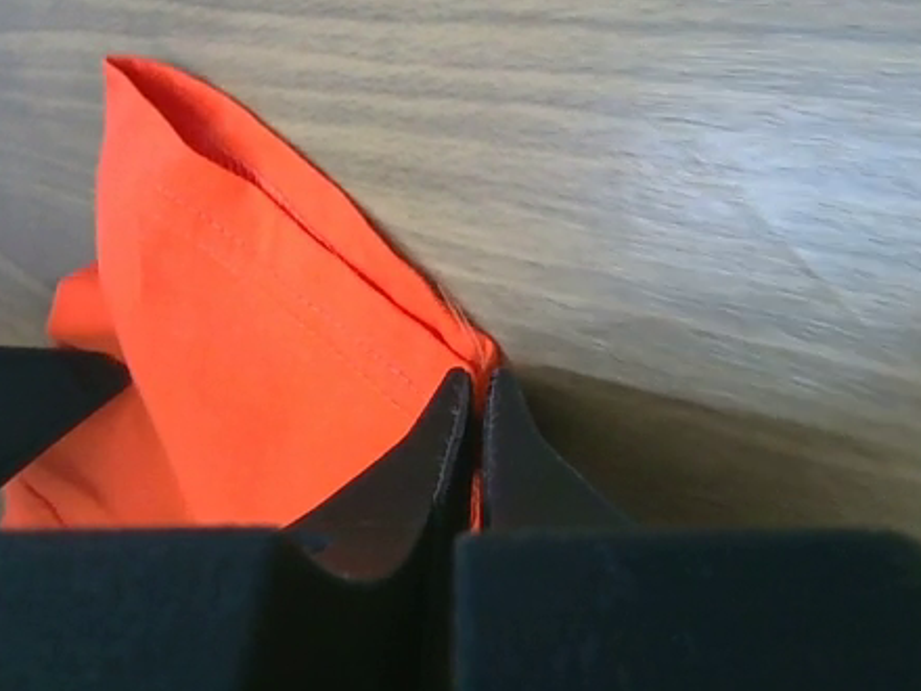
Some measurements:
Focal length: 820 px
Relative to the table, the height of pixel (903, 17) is 0.000 meters.
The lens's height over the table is 0.116 meters.
